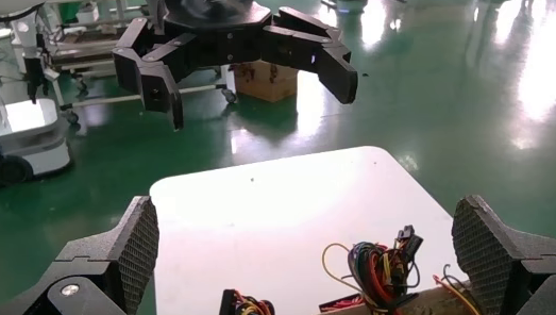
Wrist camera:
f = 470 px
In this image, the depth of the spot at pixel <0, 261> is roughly 163.0 centimetres.
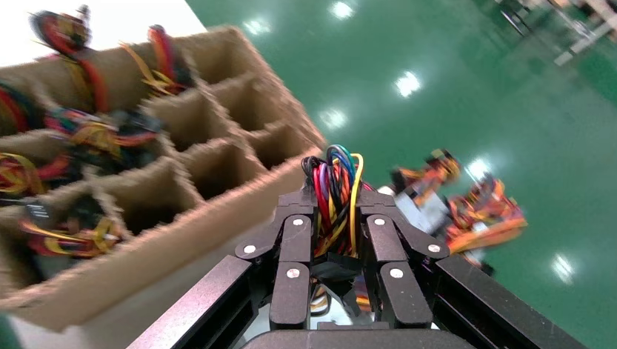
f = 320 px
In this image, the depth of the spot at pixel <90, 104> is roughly 45.5 centimetres.
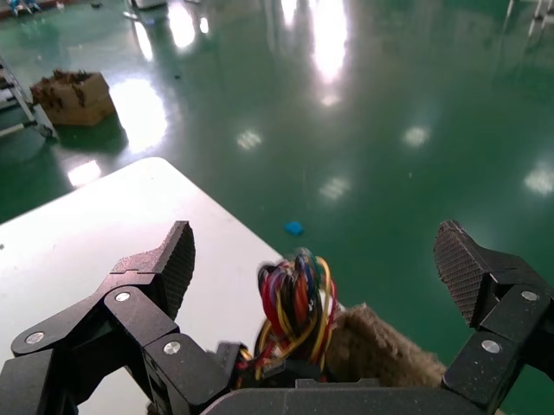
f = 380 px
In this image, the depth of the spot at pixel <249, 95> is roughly 236.5 centimetres.
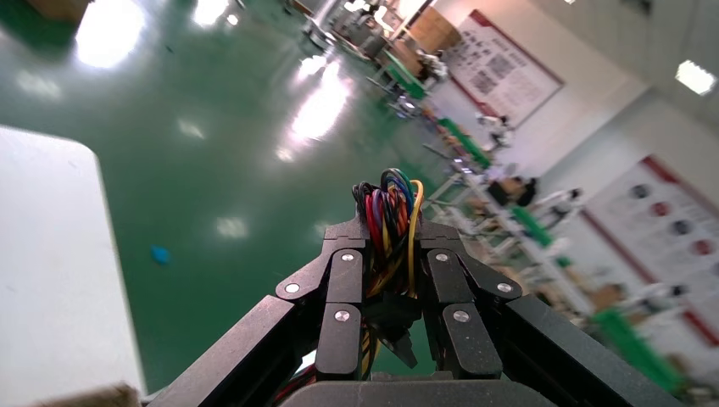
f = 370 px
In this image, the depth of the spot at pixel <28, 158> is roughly 76.8 centimetres.
